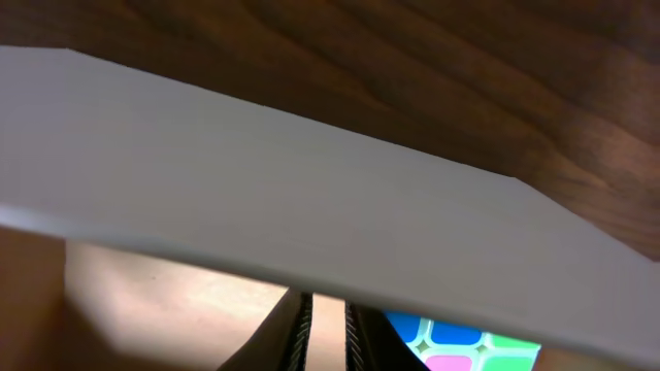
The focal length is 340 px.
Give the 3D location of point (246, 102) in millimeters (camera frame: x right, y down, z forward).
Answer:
(-31, -32, 130)

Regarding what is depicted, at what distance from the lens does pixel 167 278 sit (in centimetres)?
15.7

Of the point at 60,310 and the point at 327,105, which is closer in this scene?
the point at 327,105

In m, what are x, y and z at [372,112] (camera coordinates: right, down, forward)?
(0.018, -0.028, 0.134)

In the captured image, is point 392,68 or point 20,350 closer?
point 392,68

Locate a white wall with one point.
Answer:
(308, 196)

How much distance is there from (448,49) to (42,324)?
22.4 cm

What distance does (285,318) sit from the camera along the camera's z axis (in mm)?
73

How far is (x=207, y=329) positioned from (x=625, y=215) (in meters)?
0.207

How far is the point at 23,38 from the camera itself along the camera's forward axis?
0.397 ft

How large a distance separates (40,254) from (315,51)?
151 mm

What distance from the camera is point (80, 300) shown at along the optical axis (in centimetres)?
16.0

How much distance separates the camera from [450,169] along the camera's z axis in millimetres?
130

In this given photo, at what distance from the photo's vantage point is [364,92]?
131mm

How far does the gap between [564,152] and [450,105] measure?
5.5 cm

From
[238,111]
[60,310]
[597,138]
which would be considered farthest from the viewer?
[60,310]

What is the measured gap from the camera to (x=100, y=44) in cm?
12.2

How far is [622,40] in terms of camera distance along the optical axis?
12.7 centimetres
